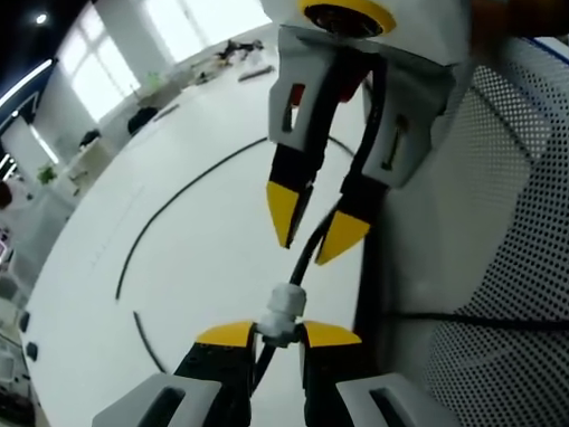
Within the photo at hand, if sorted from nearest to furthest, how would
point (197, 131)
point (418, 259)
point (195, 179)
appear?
point (418, 259), point (195, 179), point (197, 131)

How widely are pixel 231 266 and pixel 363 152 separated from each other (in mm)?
244

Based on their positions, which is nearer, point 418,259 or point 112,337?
point 418,259

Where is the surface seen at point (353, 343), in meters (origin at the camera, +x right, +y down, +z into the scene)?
(0.028, 0.052, 0.082)

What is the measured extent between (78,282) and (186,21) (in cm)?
260.2

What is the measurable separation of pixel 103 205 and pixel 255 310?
0.714m

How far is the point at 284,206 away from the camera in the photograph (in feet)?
0.444

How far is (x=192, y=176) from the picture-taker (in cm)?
49.6

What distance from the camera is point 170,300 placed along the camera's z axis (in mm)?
297

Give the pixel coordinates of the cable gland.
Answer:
(283, 313)

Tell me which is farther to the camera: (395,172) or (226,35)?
(226,35)

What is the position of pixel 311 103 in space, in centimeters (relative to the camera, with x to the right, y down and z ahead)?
(1.3, -5.3, 10.6)

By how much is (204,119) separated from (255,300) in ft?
2.277

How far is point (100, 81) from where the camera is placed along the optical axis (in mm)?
2270

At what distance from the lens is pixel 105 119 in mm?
2832

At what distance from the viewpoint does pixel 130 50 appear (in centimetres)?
193.3

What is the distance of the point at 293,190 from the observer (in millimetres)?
130

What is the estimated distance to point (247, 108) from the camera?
65.3cm
